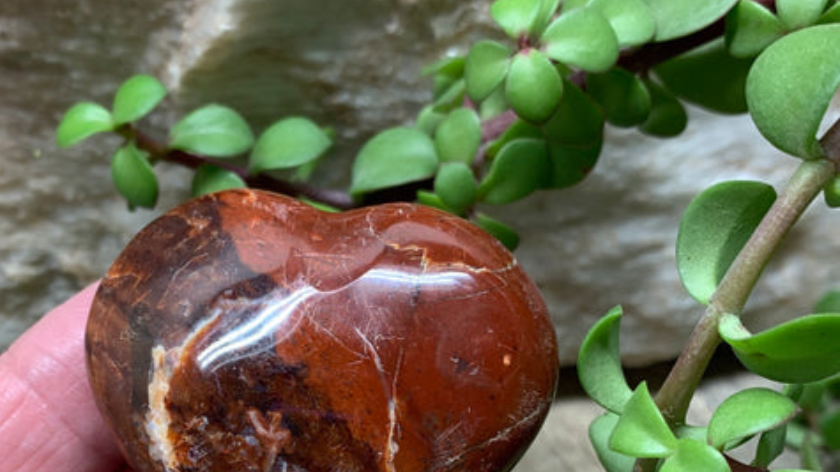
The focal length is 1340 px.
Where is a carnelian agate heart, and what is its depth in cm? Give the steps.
Pixel: (317, 386)
Opposite edges: (94, 386), (554, 386)
Apparent span = 554 - 94 = 460 px
True span ≈ 5.3 cm
Depth = focal length × true span / apparent span = 1340 × 5.3 / 460 = 15.4 cm
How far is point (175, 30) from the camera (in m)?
0.22
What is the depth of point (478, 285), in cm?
15.2
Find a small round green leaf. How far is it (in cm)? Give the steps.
Pixel: (718, 232)
Opposite edges: (685, 287), (750, 181)
Apparent span = √((750 - 685)² + (287 - 181)²) = 124 px
True span ≈ 1.4 cm
Depth = focal length × true span / apparent span = 1340 × 1.4 / 124 = 15.1 cm
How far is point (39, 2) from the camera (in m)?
0.21
